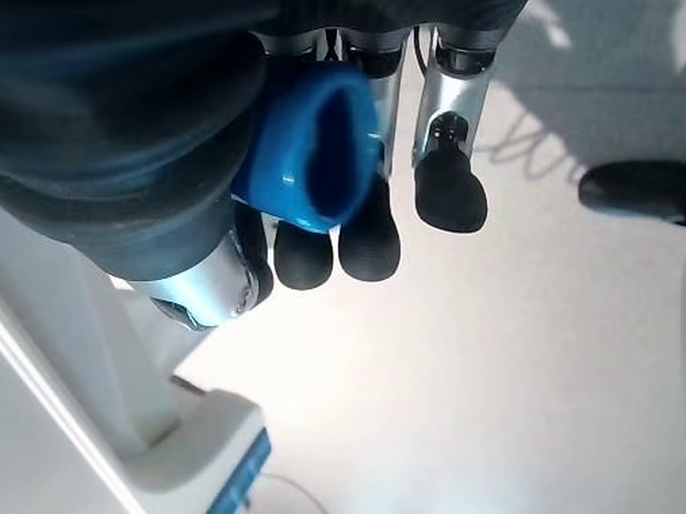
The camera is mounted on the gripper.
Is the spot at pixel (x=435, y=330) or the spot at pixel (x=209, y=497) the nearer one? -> The spot at pixel (x=209, y=497), I think.
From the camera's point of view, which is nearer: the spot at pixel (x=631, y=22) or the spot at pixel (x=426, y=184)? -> I'd say the spot at pixel (x=426, y=184).
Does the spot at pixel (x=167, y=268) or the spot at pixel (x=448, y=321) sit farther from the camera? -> That would be the spot at pixel (x=448, y=321).
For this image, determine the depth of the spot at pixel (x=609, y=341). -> 68.2 cm or so.
